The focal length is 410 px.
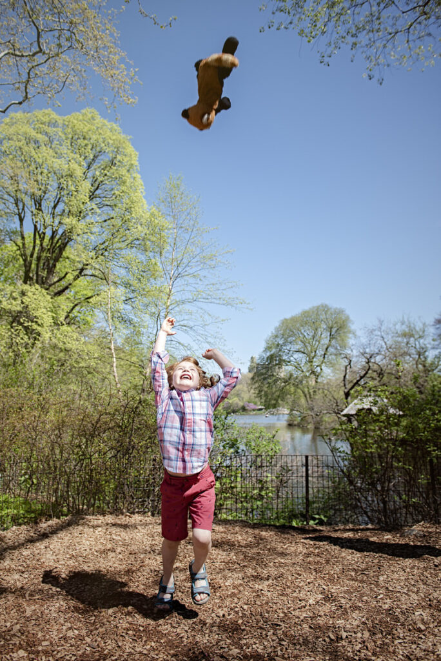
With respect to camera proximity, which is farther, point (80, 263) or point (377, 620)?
point (80, 263)

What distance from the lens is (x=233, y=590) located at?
2.96 metres

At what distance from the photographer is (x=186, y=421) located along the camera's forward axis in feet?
7.81

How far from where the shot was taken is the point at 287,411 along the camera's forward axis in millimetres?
16359

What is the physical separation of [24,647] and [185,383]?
158 cm

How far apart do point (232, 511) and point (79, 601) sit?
3409mm

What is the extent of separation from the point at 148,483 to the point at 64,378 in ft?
19.4

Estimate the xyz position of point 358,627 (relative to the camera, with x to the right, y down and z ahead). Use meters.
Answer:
(0.78, 1.67, 2.33)

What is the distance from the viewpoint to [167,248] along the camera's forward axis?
36.7ft

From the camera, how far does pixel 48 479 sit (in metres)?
5.05

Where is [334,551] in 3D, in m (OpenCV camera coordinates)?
(1.15, 2.22, 4.16)

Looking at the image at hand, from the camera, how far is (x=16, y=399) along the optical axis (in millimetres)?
5605

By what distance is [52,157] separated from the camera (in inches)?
477

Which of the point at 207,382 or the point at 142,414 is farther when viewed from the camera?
the point at 142,414

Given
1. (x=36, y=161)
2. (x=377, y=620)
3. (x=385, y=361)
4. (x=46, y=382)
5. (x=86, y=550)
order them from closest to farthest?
(x=377, y=620)
(x=86, y=550)
(x=46, y=382)
(x=36, y=161)
(x=385, y=361)

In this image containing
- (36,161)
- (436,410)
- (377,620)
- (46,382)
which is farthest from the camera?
(36,161)

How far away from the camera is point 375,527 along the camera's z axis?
541 centimetres

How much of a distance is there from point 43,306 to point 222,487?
796 centimetres

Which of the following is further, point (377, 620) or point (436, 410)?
point (436, 410)

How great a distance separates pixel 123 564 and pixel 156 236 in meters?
9.24

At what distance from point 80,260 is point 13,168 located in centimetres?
320

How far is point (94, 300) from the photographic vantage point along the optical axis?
1215 centimetres

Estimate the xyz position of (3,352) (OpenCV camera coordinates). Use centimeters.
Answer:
(-526, 52, 1004)
